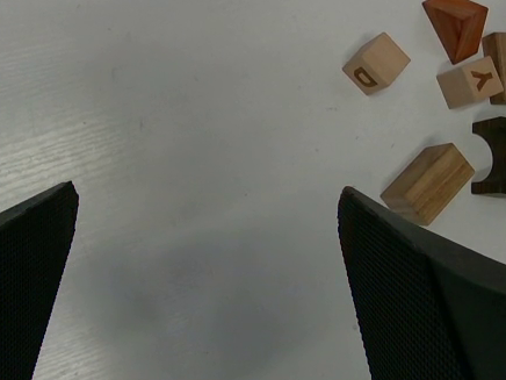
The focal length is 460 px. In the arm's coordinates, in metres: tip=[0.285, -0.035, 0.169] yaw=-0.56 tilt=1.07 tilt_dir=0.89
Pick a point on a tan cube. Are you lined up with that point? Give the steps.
Tan cube: at (377, 64)
Where the gripper would land if it went straight down: (162, 206)
Gap right in the picture ~ 0.148 m
Gap up in the picture ~ 0.102 m
Picture right, in the arm's axes = (cos(yaw), sin(yaw)) = (cos(-0.56), sin(-0.56)) = (0.847, -0.531)
Picture up, in the arm's axes = (-sin(yaw), cos(yaw)) = (0.531, 0.847)
Move = gap right * picture right + gap up * picture up = 0.148 * (0.847, -0.531) + 0.102 * (0.531, 0.847) = (0.180, 0.008) m
Goal = tip + move = (0.285, -0.035) + (0.180, 0.008) = (0.465, -0.027) m
Length of the move = sqrt(0.180**2 + 0.008**2) = 0.180 m
Lined up (within 0.02 m)? 0.180 >= 0.02, so no
